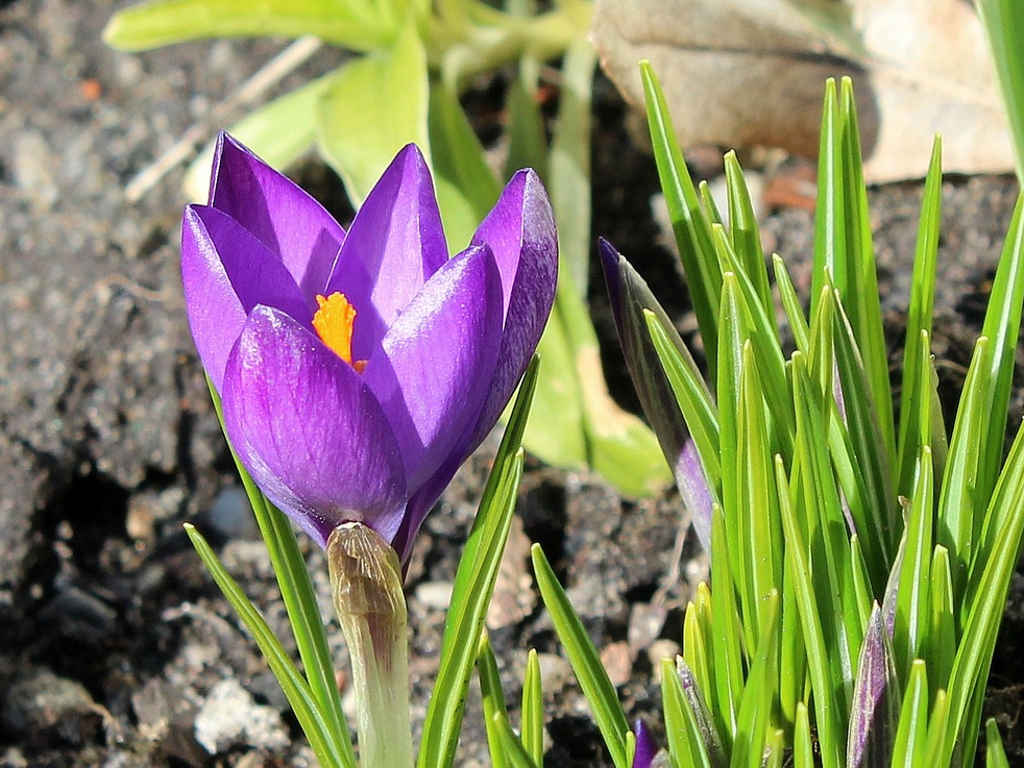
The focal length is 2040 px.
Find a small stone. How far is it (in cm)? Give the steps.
Location: (52, 709)
Edge pixels: (5, 696), (103, 722)
Size in pixels = sqrt((103 - 5)**2 + (722 - 696)**2) = 101 px
True size ~ 1.5 cm
Depth = focal length * true size / size in pixels = 2040 * 1.5 / 101 = 30.3 cm
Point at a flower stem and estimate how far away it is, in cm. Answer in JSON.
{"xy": [378, 675], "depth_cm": 23.9}
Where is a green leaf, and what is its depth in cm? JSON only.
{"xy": [461, 651], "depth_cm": 23.4}
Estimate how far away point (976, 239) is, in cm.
35.7
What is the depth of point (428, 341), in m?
0.213
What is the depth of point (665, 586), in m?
0.314
